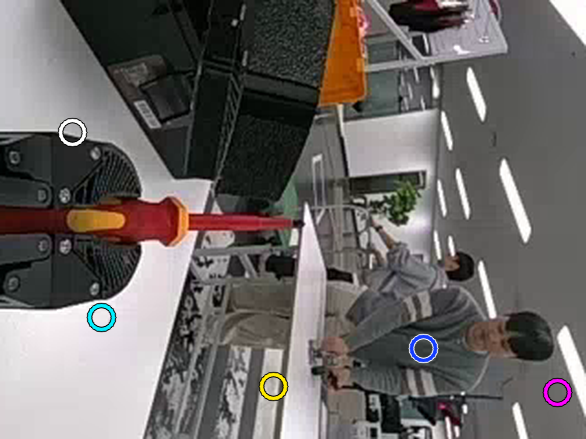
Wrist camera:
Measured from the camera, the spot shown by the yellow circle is 12 feet away.
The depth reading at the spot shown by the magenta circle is 14 feet.
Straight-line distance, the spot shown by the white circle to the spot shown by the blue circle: 6 feet.
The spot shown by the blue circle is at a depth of 6 feet.
